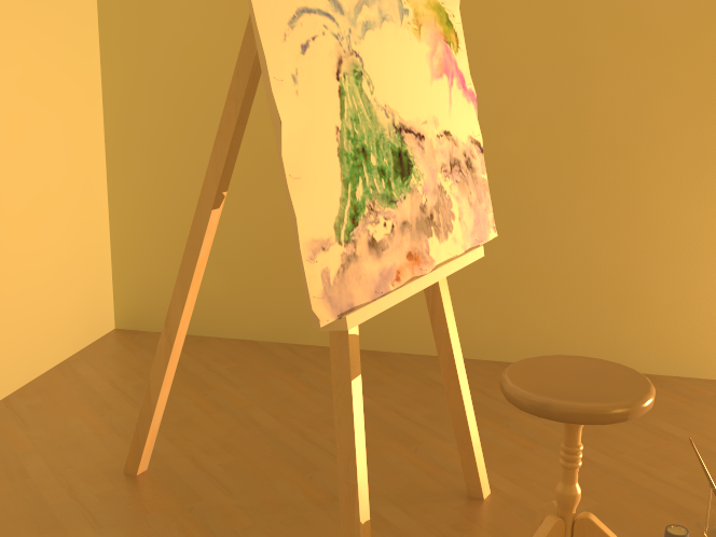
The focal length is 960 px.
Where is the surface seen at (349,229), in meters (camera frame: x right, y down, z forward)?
(-0.02, -0.08, 2.06)

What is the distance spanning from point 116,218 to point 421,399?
1.61 metres

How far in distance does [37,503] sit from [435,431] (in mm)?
1296

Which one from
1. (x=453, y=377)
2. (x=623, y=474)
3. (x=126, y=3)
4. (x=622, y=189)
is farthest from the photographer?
(x=126, y=3)

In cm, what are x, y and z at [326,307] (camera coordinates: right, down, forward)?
(-6, 8, 193)

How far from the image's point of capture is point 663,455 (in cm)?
308

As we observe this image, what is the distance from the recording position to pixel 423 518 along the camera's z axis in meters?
2.66

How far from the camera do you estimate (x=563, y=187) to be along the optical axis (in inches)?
147

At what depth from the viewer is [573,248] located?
3.78 metres

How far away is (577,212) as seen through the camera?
12.3ft

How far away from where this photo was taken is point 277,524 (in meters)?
2.61

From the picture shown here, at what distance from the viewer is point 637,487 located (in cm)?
286

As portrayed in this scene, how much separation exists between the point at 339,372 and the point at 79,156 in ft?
7.22

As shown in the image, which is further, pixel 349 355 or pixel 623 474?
pixel 623 474

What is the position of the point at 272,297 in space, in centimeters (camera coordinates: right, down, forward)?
(-37, 12, 412)

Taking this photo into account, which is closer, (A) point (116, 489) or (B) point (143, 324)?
(A) point (116, 489)

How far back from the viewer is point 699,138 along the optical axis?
3.59 metres

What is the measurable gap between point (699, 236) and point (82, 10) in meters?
2.59

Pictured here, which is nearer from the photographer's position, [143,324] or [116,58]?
[116,58]

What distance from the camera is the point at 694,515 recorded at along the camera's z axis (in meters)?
2.69

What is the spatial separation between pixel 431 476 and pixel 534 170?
1.39 metres

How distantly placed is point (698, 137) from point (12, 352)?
2.67 m

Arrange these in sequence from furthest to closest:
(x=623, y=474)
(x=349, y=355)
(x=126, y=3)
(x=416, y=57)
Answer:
(x=126, y=3) > (x=623, y=474) > (x=416, y=57) > (x=349, y=355)
